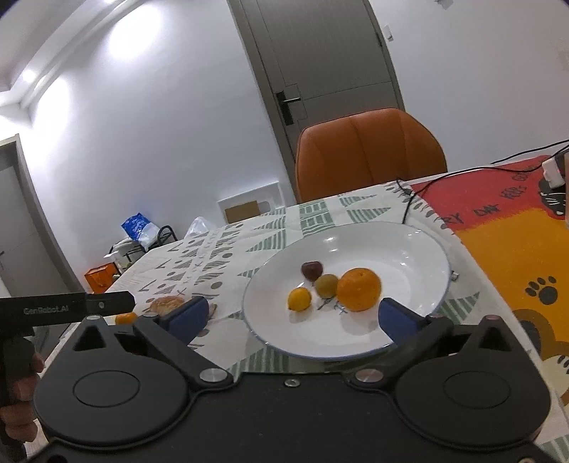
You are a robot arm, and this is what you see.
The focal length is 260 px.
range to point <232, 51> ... 1.40 meters
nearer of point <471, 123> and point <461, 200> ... Point <461, 200>
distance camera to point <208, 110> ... 1.58 meters
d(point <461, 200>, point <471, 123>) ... 0.76 meters
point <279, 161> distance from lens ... 1.71 meters
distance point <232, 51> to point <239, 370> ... 1.81 meters
